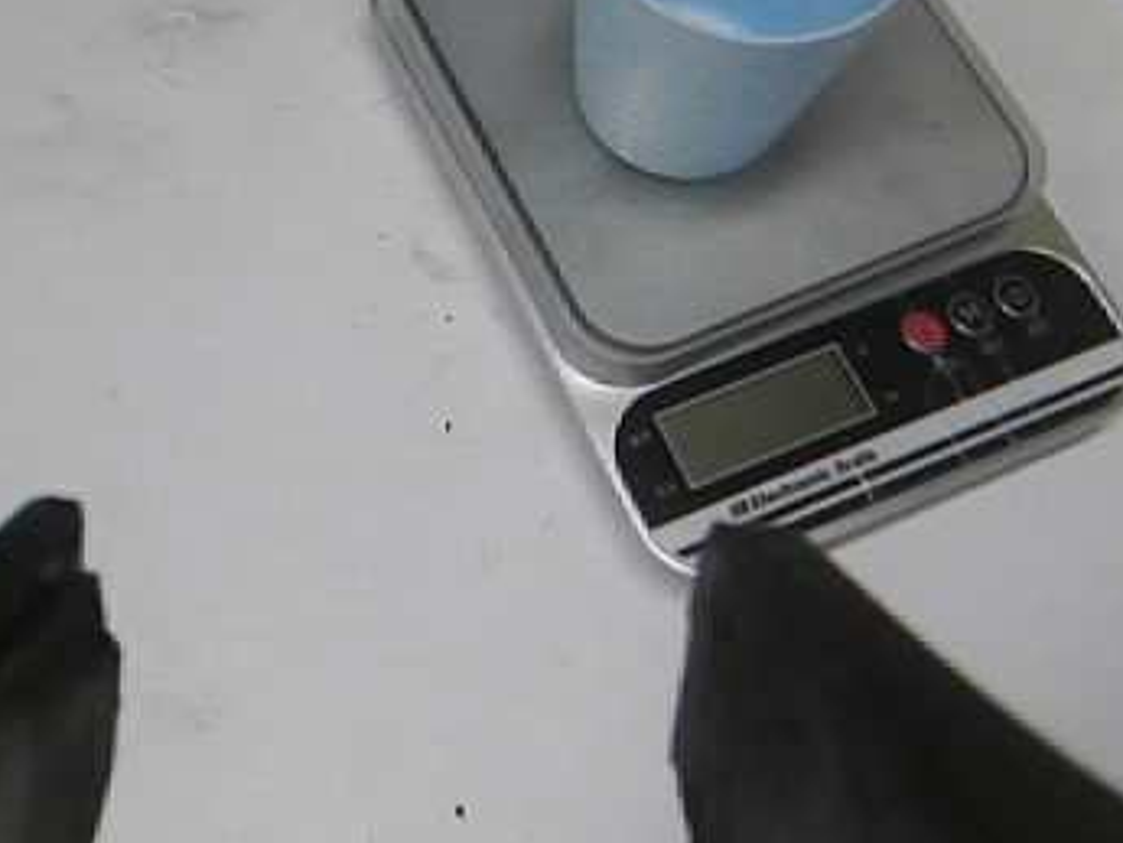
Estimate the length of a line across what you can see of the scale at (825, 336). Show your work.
True size ≈ 14.5 cm
Opposite edges: (521, 295), (982, 59)
Size in pixels = √((982 − 521)² + (295 − 59)²) = 518 px
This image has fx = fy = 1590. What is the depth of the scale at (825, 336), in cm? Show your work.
Distance = focal length × true size ÷ size in pixels = 1590 × 14.5 ÷ 518 = 44.5 cm
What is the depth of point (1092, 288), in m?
0.427
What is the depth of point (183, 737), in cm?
38.1
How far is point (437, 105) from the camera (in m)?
0.432
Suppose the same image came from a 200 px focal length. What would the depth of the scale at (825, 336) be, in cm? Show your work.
Distance = focal length × true size ÷ size in pixels = 200 × 14.5 ÷ 518 = 5.6 cm
